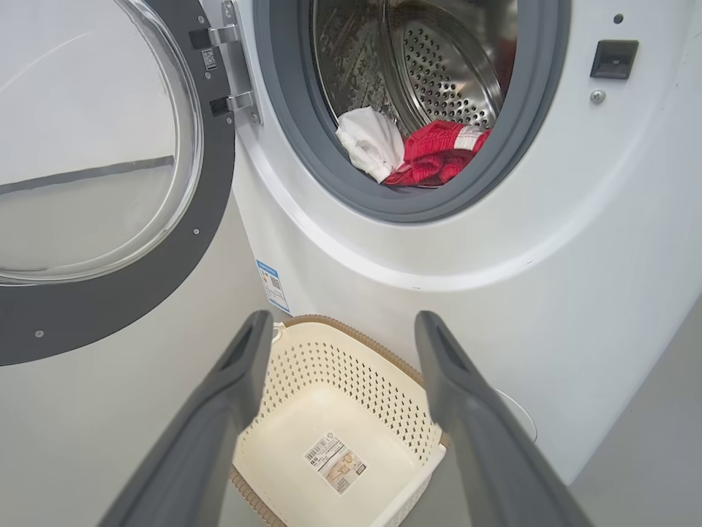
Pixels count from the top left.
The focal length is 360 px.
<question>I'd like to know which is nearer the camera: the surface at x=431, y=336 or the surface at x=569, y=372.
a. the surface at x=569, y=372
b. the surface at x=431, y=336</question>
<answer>b. the surface at x=431, y=336</answer>
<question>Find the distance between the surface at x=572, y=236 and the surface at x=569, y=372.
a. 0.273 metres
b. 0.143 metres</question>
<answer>b. 0.143 metres</answer>
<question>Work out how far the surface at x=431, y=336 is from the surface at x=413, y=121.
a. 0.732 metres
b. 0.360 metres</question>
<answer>a. 0.732 metres</answer>
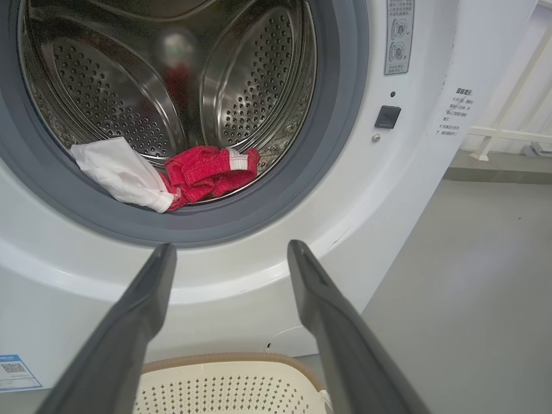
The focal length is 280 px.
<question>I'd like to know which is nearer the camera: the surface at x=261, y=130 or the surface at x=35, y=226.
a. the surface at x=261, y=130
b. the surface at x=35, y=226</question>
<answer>b. the surface at x=35, y=226</answer>
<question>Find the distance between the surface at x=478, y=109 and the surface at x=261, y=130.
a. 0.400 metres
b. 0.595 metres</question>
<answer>a. 0.400 metres</answer>
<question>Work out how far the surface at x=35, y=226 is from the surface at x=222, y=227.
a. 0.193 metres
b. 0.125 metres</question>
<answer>a. 0.193 metres</answer>
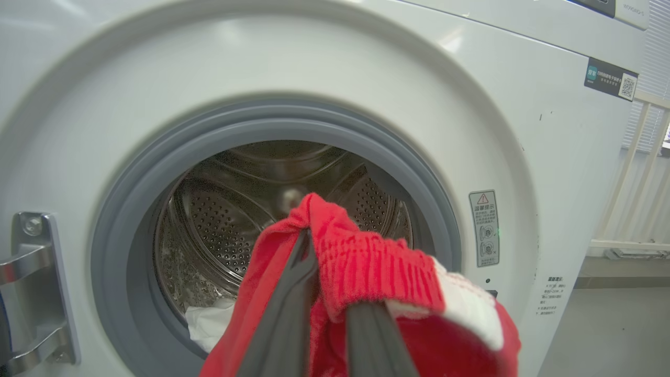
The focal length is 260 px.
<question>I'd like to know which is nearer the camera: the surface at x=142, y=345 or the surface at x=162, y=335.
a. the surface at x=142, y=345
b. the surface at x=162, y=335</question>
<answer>a. the surface at x=142, y=345</answer>
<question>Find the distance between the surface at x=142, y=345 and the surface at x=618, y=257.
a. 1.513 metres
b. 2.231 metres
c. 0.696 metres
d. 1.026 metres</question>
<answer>b. 2.231 metres</answer>
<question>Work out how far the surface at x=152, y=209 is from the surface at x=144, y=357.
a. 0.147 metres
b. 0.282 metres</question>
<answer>a. 0.147 metres</answer>
